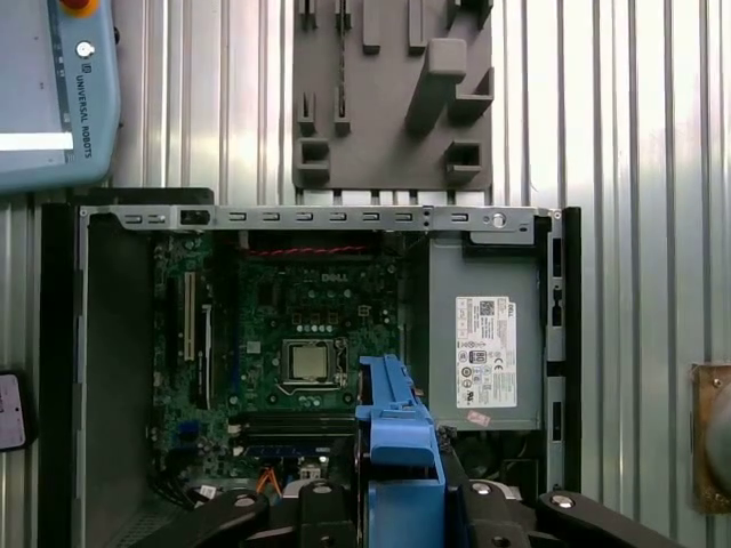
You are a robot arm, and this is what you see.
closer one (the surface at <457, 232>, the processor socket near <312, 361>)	the surface at <457, 232>
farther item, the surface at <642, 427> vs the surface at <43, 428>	the surface at <642, 427>
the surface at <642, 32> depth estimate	48.5 centimetres
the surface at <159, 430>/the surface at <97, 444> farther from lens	the surface at <159, 430>
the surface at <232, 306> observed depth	42.7 centimetres
